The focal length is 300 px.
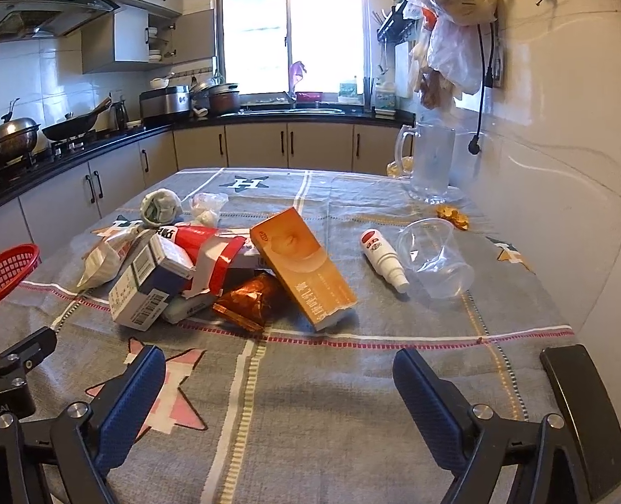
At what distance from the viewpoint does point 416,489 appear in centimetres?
11.9

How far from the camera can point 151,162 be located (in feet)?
4.625

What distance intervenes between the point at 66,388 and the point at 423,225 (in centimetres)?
35.9

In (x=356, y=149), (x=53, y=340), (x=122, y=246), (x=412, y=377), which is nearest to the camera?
(x=412, y=377)

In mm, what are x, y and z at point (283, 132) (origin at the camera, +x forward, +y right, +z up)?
(1561, -141, 681)

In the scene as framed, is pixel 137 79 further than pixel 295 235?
Yes

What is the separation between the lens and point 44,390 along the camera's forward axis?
13.6 cm

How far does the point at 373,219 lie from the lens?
1.446 feet

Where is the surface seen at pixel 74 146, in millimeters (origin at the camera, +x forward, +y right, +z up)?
(935, -1041, 498)

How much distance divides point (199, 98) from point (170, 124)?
17.74 inches

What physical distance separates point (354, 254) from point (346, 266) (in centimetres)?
2.8

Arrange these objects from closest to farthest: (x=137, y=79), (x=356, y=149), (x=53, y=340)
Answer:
(x=53, y=340), (x=356, y=149), (x=137, y=79)

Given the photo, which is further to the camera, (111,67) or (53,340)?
(111,67)

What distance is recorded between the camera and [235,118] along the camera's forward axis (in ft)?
5.057

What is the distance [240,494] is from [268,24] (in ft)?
8.126

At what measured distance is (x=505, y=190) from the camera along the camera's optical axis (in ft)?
1.949

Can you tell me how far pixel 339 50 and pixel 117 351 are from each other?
7.453ft

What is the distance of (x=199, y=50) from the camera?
1752 millimetres

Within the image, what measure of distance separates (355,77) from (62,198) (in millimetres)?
1977

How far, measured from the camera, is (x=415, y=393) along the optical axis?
91mm

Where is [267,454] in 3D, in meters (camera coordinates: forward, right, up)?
(0.141, -0.022, -0.119)

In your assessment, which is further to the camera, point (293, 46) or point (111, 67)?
point (293, 46)

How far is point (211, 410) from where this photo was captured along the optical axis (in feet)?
0.537
